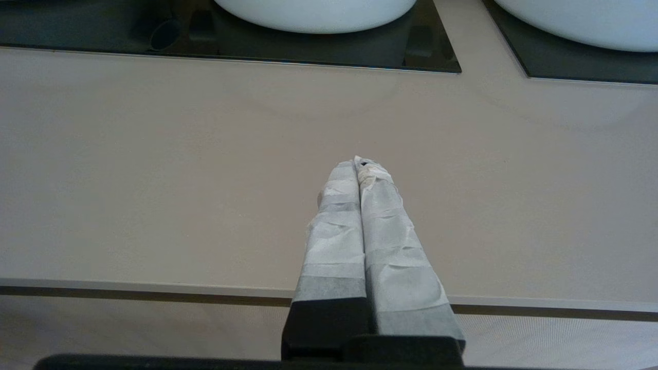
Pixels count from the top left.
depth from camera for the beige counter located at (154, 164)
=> 26.5 centimeters.
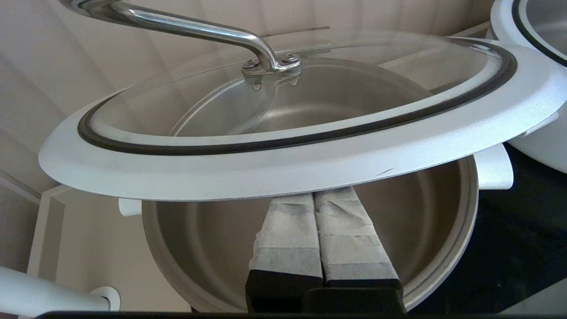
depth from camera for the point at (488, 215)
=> 34.3 centimeters.
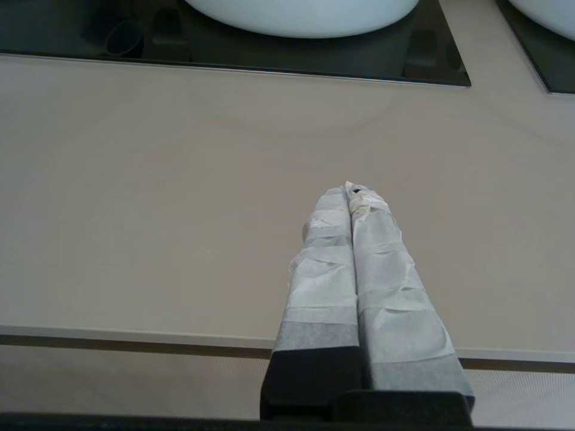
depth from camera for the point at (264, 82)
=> 34.8 centimeters.
